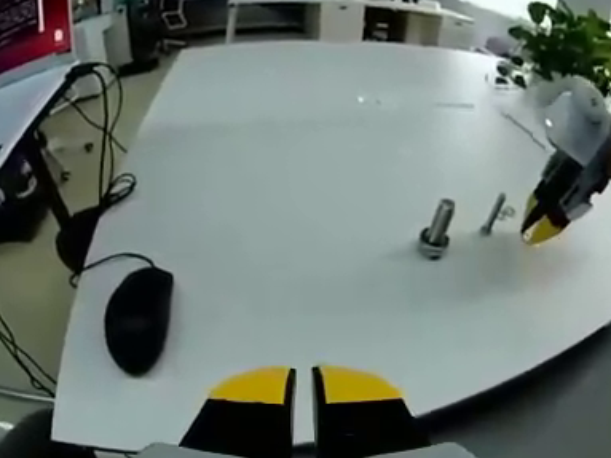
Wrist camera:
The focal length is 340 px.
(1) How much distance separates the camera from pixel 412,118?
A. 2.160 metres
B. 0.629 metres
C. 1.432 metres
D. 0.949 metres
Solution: B
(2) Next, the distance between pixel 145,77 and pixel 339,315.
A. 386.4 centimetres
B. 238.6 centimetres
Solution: A
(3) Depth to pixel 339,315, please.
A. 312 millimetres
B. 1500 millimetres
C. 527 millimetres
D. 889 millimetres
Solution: A
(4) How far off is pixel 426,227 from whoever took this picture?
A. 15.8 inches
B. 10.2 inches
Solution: A
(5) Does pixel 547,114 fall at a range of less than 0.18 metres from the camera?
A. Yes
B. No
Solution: B
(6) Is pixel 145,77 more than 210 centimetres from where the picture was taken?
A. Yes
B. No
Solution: A
